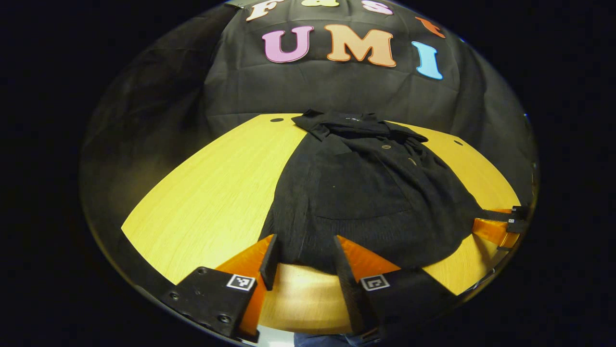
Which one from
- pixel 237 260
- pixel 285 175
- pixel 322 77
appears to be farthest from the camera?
pixel 322 77

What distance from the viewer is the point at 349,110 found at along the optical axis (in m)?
0.647

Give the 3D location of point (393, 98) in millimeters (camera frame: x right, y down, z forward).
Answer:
(410, -416, 558)

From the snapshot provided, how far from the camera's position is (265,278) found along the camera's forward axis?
7.8cm

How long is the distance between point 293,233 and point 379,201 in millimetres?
112

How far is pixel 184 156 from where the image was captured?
0.583 meters

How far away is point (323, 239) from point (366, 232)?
0.046m

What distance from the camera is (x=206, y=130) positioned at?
2.531ft

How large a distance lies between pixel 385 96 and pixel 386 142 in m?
0.461

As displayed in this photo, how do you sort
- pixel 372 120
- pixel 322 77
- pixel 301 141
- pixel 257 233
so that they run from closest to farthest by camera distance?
pixel 257 233, pixel 301 141, pixel 372 120, pixel 322 77

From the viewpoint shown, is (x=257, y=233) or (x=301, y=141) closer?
(x=257, y=233)

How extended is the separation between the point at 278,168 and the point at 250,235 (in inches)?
5.46

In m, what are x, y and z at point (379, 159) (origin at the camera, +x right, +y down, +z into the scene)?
(0.120, -0.029, 0.236)

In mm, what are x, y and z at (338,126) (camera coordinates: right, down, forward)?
(73, -134, 352)

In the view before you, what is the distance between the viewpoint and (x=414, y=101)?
0.534 meters

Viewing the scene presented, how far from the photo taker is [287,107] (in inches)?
27.60

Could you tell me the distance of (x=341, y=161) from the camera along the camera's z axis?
0.814ft

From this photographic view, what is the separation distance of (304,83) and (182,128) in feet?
2.170

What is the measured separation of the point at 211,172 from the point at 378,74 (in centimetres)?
77.0

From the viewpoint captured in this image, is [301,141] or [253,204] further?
[301,141]

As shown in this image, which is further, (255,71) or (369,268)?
(255,71)

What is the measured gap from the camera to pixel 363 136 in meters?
0.337

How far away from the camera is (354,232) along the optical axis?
143 mm
